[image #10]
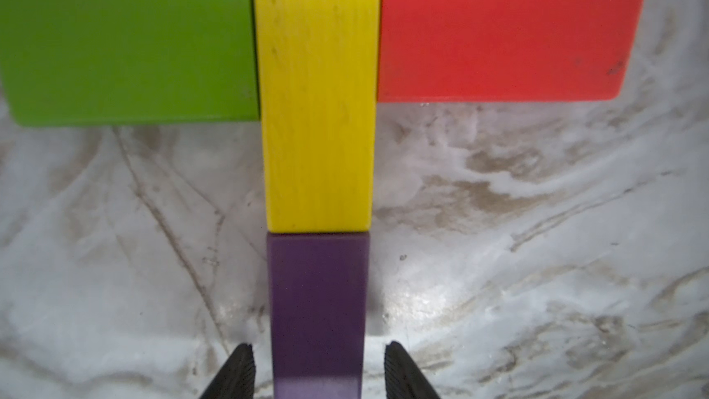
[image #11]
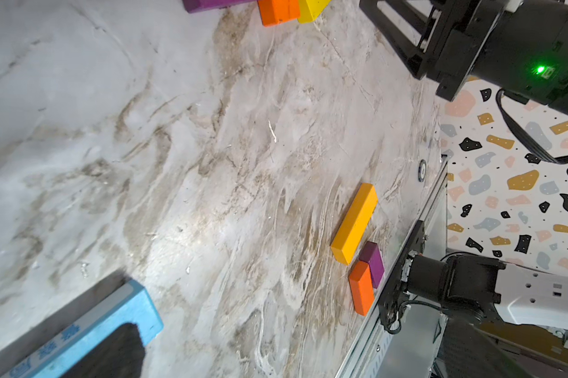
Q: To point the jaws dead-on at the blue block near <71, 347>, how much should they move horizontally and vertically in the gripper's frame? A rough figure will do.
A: Left: 10 cm, then down: 4 cm.
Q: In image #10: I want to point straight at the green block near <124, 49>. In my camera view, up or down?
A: Up.
